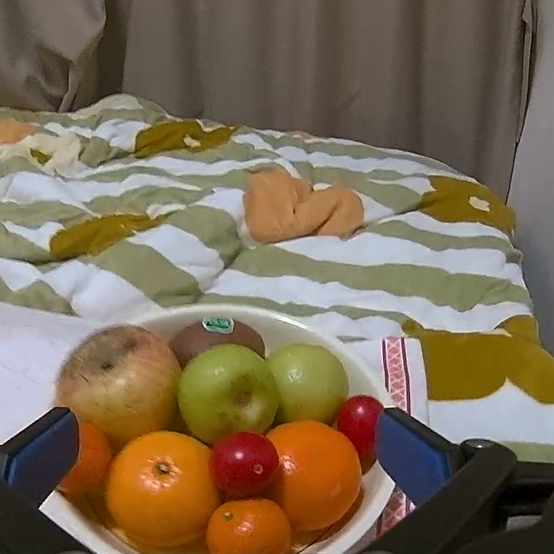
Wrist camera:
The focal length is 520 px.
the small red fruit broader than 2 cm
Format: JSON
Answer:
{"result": true}
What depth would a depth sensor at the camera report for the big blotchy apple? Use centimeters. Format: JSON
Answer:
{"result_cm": 25.7}
